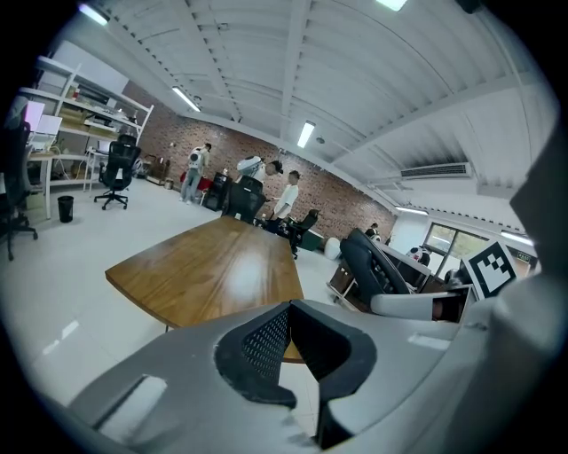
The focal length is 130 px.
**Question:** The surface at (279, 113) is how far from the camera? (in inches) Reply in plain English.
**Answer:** The distance between the lens and the surface at (279, 113) is 93.8in.

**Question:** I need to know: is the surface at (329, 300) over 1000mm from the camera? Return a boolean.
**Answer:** True

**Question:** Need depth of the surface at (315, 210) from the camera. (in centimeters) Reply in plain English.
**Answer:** Seen from the camera, the surface at (315, 210) lies at a depth of 255.0cm.

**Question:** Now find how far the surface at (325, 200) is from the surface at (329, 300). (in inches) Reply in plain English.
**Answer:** The distance of the surface at (329, 300) from the surface at (325, 200) is about 109.2in.

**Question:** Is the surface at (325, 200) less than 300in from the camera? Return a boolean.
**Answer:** True

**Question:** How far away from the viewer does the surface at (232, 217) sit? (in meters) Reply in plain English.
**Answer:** The surface at (232, 217) sits 1.052m from the camera.

